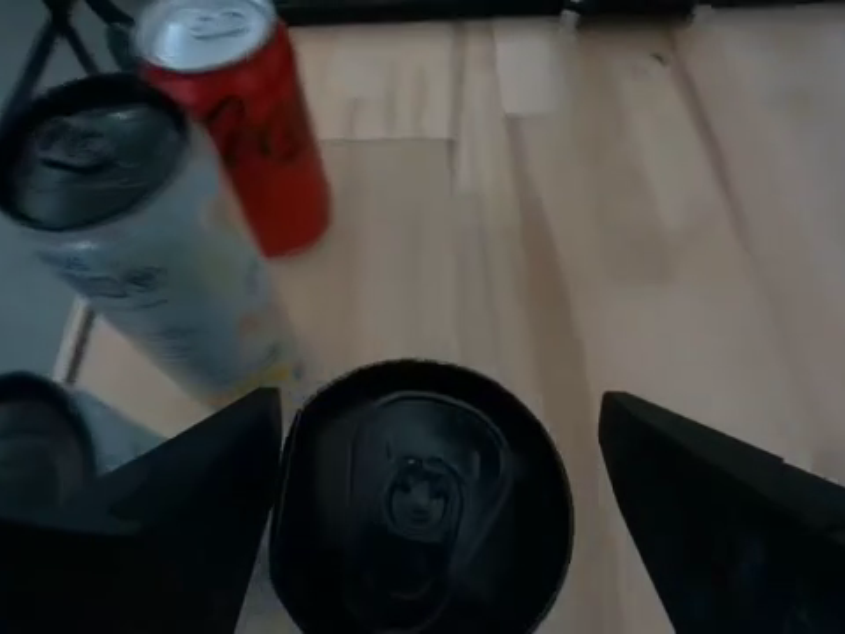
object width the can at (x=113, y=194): 2 in
